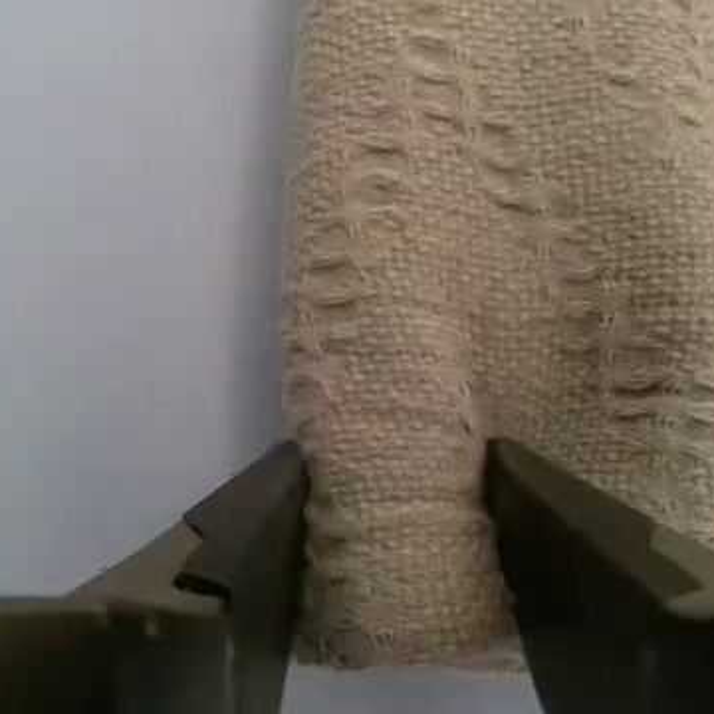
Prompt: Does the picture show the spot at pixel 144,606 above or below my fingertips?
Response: below

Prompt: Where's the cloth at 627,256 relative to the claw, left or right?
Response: right

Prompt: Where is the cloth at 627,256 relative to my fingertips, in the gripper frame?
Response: right 0.041 meters, then up 0.033 meters, then forward 0.016 meters

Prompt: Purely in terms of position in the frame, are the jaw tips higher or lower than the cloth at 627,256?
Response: lower

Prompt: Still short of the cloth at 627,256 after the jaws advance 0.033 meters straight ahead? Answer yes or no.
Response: no

